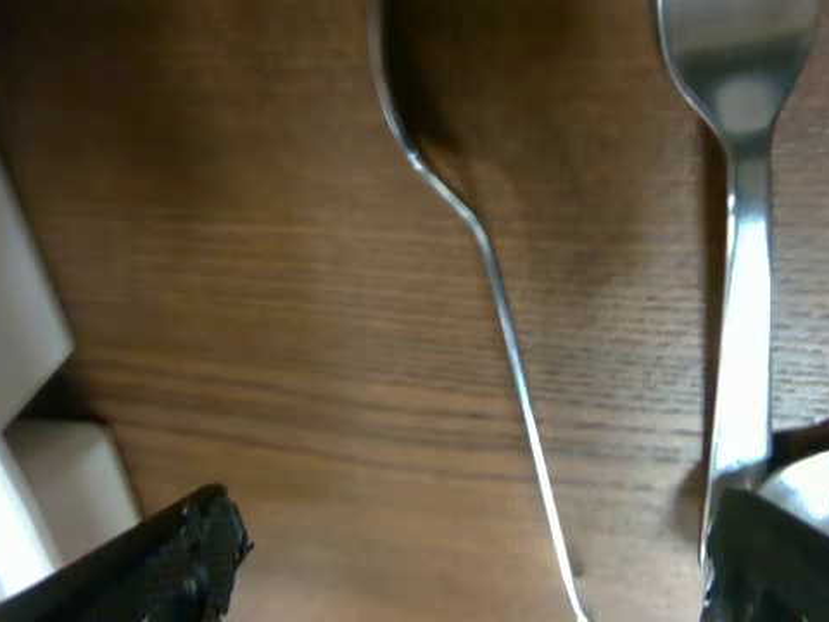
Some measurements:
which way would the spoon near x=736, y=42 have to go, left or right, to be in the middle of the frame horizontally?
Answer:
left
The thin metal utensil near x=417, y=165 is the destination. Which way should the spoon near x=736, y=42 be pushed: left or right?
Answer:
left
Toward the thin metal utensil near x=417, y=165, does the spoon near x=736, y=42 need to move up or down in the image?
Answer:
down
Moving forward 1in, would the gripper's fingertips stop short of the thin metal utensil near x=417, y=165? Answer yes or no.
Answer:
yes
